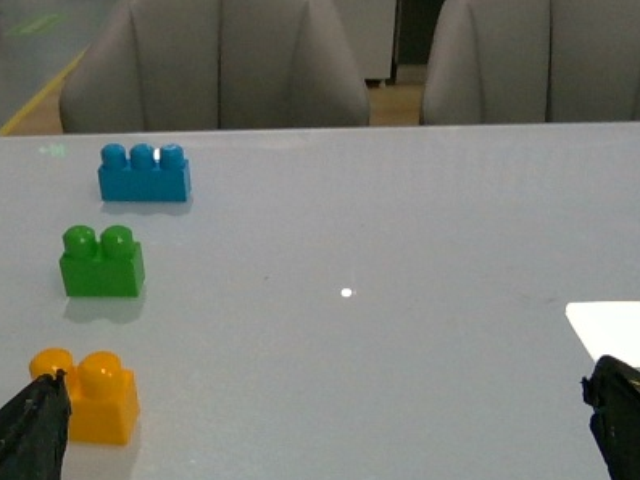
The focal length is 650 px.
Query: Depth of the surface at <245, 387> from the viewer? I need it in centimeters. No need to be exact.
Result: Maybe 46 centimeters.
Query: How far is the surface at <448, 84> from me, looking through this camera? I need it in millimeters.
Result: Approximately 974 millimeters.
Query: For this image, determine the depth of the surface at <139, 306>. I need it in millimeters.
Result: That's 533 millimeters.
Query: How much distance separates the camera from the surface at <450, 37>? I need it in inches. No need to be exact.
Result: Looks like 39 inches.
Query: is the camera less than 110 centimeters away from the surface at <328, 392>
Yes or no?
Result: yes
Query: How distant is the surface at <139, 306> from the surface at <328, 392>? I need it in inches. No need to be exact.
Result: Just about 7 inches.
